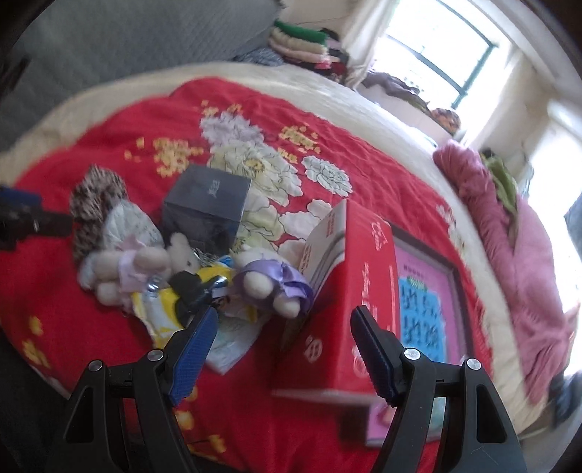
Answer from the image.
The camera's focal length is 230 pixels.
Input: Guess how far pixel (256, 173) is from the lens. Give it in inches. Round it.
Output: around 13 in
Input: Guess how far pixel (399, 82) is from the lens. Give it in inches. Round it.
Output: around 84 in
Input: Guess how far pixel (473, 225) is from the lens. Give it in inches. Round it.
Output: around 28 in
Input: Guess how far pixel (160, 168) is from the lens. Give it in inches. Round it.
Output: around 11 in
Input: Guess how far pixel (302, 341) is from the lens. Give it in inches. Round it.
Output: around 6 in
